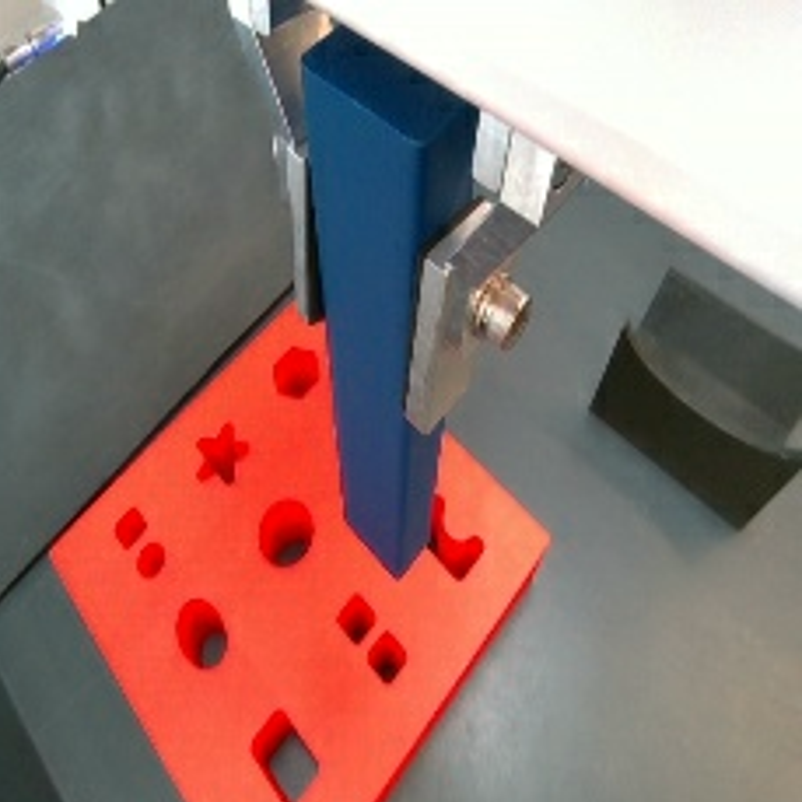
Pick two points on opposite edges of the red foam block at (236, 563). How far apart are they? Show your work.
Actual size: about 22.9 cm
Opposite edges: (133, 466), (421, 737)
Apparent size = sqrt((421 - 133)^2 + (737 - 466)^2) = 395 px
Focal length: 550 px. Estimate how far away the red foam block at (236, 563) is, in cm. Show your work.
Depth = focal length * actual size / apparent size = 550 * 22.9 / 395 = 31.9 cm
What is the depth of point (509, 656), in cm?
35.7
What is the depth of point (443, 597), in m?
0.33
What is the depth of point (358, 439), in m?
0.18
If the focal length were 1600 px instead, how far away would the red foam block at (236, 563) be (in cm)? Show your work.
Depth = focal length * actual size / apparent size = 1600 * 22.9 / 395 = 92.8 cm
